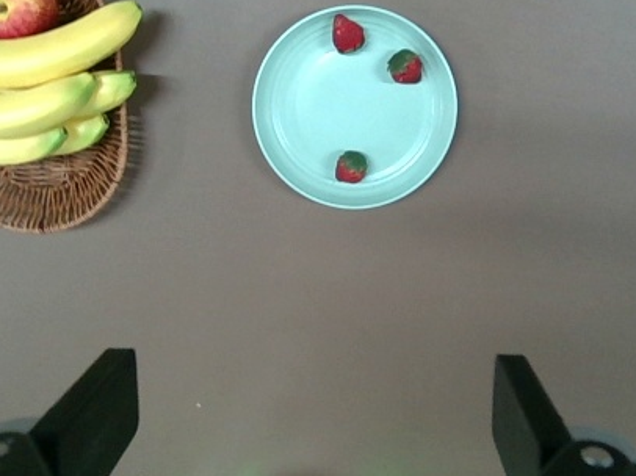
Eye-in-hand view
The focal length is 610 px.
how far to strafe and how far to raise or lower to aim at the strawberry at column 346, row 32
In cm, please.
Answer:
right: 0.3 cm, up: 14.6 cm
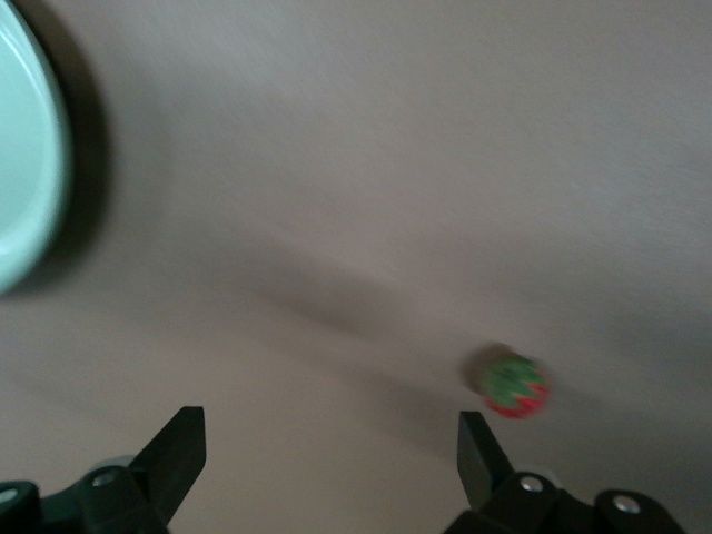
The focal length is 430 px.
how far to strafe and how far to raise or lower to aim at the mint-green plate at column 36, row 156
In cm, please.
Answer:
left: 17.3 cm, up: 12.0 cm
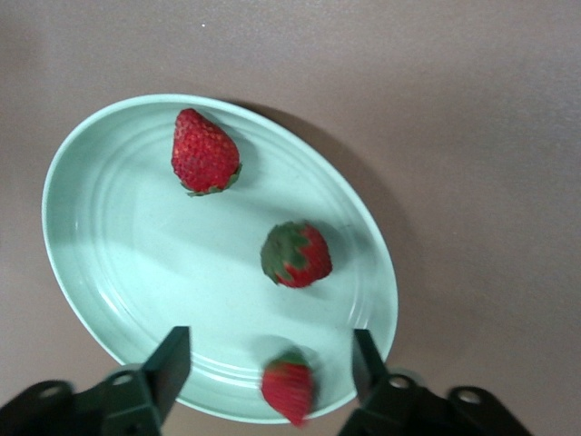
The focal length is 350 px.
how far to strafe and how far to raise or lower to aim at the strawberry at column 206, row 163
In cm, please.
Answer:
left: 2.7 cm, up: 8.8 cm
